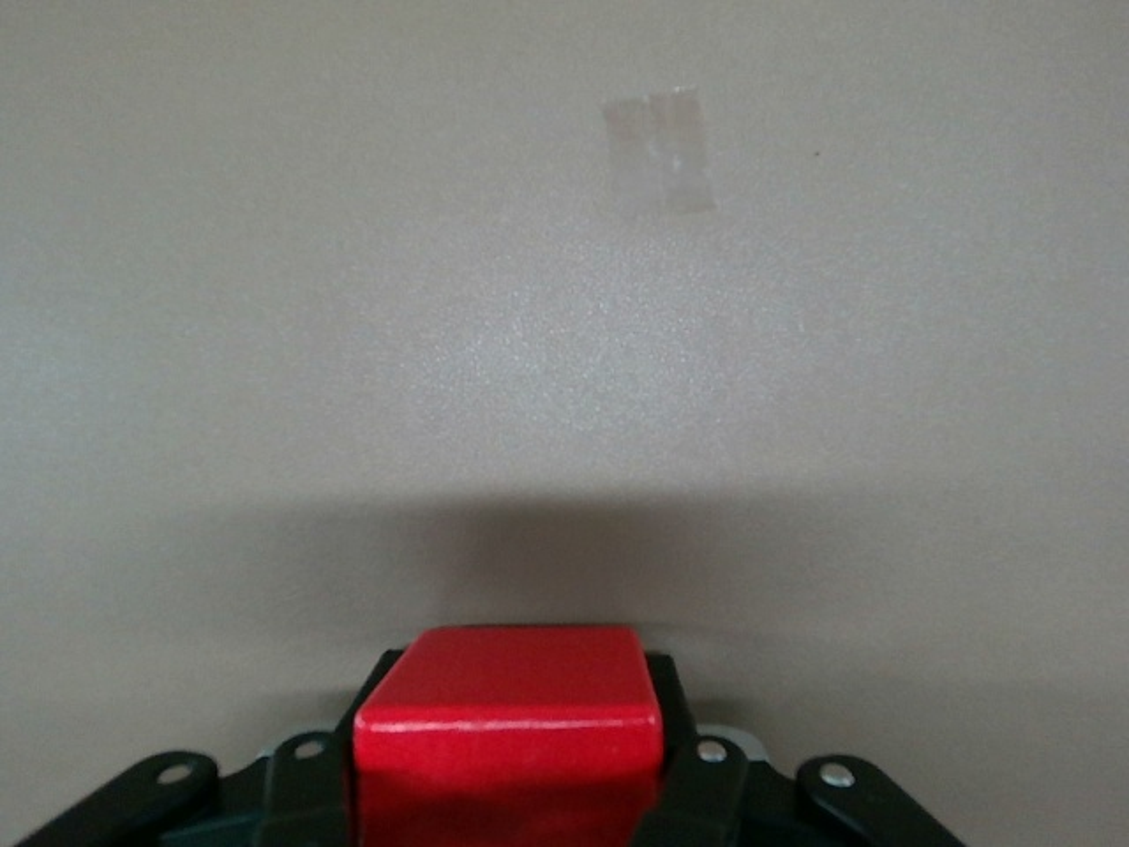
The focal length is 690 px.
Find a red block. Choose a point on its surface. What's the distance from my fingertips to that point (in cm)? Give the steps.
Where the fingertips would meet: pixel (527, 690), depth ≈ 16.4 cm
Red block: pixel (503, 736), depth ≈ 10.8 cm
Ahead = object depth - fingertip depth = 10.8 - 16.4 = -5.6 cm
Right of the fingertips ≈ 0.0 cm
Down from the fingertips ≈ -1.4 cm
Straight-line distance = √(ahead² + right² + down²) = √((-5.6)² + 0.0² + (-1.4)²) = 5.8 cm
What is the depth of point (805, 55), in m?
0.162
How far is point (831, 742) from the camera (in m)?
0.157
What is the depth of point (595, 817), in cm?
11.0
